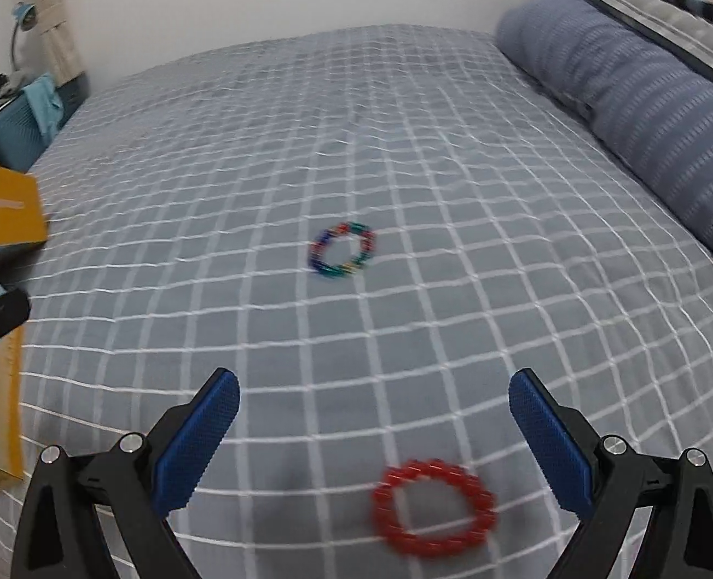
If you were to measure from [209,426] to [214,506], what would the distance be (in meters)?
0.147

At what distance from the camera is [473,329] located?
0.250 m

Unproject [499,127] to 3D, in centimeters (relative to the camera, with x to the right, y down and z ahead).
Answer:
(24.4, -28.1, 49.7)

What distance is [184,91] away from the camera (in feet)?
2.328

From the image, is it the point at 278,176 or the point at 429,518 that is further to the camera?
the point at 278,176

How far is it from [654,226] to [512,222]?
0.214 m

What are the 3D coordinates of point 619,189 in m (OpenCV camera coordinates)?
(0.374, -0.141, 0.359)

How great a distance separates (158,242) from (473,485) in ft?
1.270

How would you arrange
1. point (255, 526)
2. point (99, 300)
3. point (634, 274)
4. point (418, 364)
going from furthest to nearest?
point (99, 300), point (634, 274), point (418, 364), point (255, 526)

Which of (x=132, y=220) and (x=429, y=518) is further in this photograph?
(x=132, y=220)

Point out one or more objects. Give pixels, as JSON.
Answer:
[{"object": "red bead bracelet", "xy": [433, 508]}]

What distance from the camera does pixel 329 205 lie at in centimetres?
36.2

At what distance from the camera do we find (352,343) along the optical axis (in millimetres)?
250

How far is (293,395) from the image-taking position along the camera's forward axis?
22.7 cm

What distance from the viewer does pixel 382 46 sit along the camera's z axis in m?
0.743

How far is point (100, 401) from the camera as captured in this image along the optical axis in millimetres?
221

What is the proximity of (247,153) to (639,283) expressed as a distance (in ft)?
1.799

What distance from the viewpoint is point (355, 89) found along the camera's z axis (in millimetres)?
624
